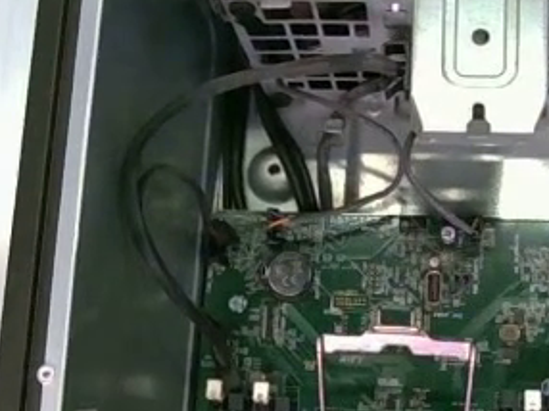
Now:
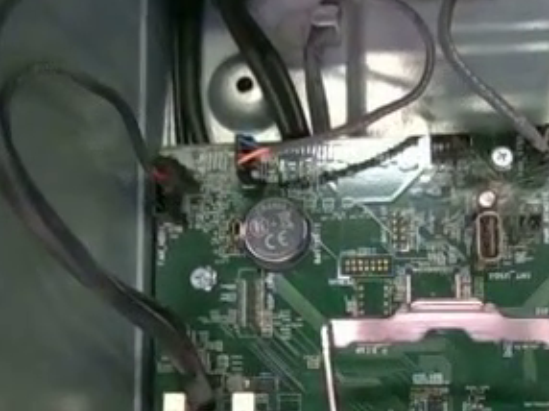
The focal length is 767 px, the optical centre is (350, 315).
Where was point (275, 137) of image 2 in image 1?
[293, 208]
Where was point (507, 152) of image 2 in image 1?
[452, 230]
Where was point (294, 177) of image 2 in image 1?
[305, 238]
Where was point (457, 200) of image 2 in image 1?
[415, 261]
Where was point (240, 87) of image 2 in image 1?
[271, 171]
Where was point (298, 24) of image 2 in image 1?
[315, 128]
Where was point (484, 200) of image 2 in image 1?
[433, 263]
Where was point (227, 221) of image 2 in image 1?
[256, 265]
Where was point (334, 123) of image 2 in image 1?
[335, 203]
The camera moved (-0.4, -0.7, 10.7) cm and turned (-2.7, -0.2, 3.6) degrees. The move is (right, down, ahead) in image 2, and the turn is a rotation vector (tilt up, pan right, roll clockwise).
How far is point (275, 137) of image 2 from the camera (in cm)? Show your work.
Match in image 1: (293, 208)
Lens distortion: small
With the camera's turn undone = (293, 208) rotated by (2.7, 0.2, -3.6) degrees = (287, 175)
Disparity in y = 175 - 137 = 38 px
Pixels from centre = 175 - 315 = -140 px
Depth = (focal length * move down - pixels from centre * move ahead) / disparity = (767 * (-0.7) - (-140) * 10.7) / 38 = (-536.9 - (-1498)) / 38 = 961.1 / 38 = 25.3 cm
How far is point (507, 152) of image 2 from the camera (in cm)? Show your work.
Match in image 1: (452, 230)
Lens distortion: small
With the camera's turn undone = (452, 230) rotated by (2.7, 0.2, -3.6) degrees = (449, 187)
Disparity in x = 449 - 507 = -58 px
Pixels from centre = 449 - 350 = 99 px
Depth = (focal length * move right - pixels from centre * move ahead) / disparity = (767 * (-0.4) - 99 * 10.7) / (-58) = (-306.8 - 1059.3) / (-58) = -1366.1 / (-58) = 23.6 cm
